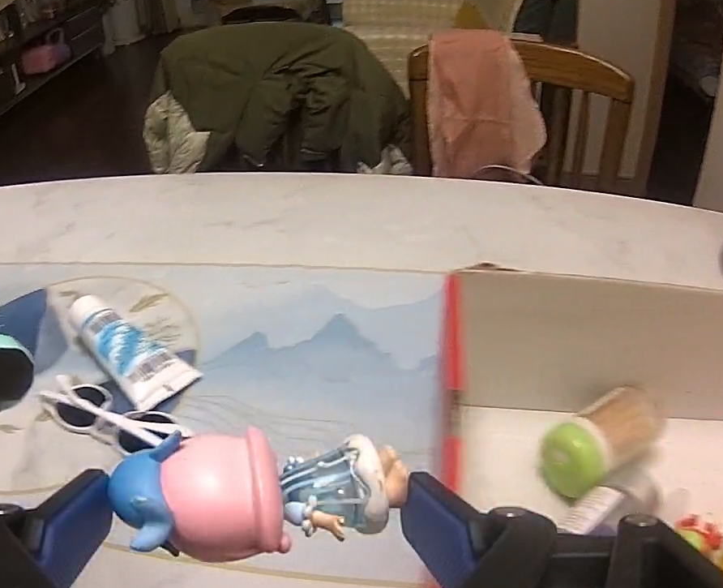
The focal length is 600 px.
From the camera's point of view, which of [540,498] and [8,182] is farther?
[8,182]

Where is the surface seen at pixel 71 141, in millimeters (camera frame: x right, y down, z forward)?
(-1528, -854, 2928)

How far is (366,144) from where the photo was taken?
1.286 metres

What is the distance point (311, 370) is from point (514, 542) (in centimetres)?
36.7

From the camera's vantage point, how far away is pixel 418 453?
1.269ft

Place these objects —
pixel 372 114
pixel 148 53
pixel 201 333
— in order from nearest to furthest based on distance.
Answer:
1. pixel 201 333
2. pixel 372 114
3. pixel 148 53

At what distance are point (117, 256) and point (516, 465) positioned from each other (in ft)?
1.409

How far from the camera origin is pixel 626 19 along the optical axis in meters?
1.859

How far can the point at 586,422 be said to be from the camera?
34.3 cm

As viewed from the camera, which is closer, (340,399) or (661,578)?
(661,578)

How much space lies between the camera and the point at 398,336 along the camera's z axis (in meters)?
0.478

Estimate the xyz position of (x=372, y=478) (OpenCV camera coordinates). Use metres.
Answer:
(0.003, 0.042, 0.136)

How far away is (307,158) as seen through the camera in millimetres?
1379

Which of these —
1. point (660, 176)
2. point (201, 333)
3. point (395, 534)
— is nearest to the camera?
point (395, 534)

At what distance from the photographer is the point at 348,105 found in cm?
126.3

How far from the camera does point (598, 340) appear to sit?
1.216ft

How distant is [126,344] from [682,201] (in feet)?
7.943

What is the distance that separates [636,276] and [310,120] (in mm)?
933

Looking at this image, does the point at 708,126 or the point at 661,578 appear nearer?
the point at 661,578

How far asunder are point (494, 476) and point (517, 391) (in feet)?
0.207

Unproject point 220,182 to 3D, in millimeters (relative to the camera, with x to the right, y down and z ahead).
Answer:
(-163, -134, 694)

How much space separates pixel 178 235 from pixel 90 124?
299.8 centimetres

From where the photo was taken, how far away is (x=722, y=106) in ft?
3.308
